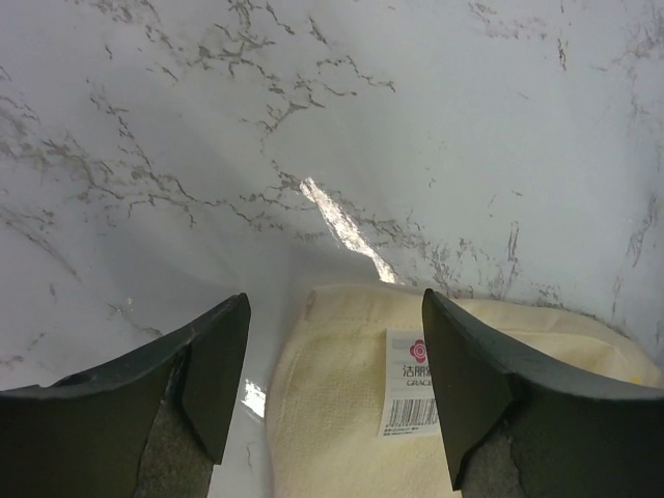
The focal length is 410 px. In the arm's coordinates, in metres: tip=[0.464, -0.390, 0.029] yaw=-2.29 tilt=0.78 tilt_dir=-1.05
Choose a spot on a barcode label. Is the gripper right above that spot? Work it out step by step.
Barcode label: at (409, 412)
Where the gripper would land: (324, 293)
Error right in the picture ≈ 0.034 m
Error up in the picture ≈ -0.053 m
Picture right, in the arm's axes = (cos(yaw), sin(yaw)) = (cos(-2.29), sin(-2.29)) = (-0.659, -0.752)
Picture up, in the arm's axes = (-sin(yaw), cos(yaw)) = (0.752, -0.659)
Move = error right · picture right + error up · picture up = 0.034 · (-0.659, -0.752) + (-0.053) · (0.752, -0.659) = (-0.062, 0.009) m
Target = tip + move = (0.464, -0.390) + (-0.062, 0.009) = (0.402, -0.381) m
Distance to move = √((-0.062)² + 0.009²) = 0.063 m
Lined up (within 0.02 m)? 0.063 ≥ 0.02, so no
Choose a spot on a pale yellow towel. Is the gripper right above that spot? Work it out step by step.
Pale yellow towel: at (328, 450)
Where the gripper would land: (324, 293)
Error right in the picture ≈ 0.002 m
Error up in the picture ≈ -0.071 m
Picture right, in the arm's axes = (cos(yaw), sin(yaw)) = (cos(-2.29), sin(-2.29)) = (-0.659, -0.752)
Picture up, in the arm's axes = (-sin(yaw), cos(yaw)) = (0.752, -0.659)
Move = error right · picture right + error up · picture up = 0.002 · (-0.659, -0.752) + (-0.071) · (0.752, -0.659) = (-0.055, 0.045) m
Target = tip + move = (0.464, -0.390) + (-0.055, 0.045) = (0.409, -0.345) m
Distance to move = √((-0.055)² + 0.045²) = 0.071 m
Lined up (within 0.02 m)? 0.071 ≥ 0.02, so no
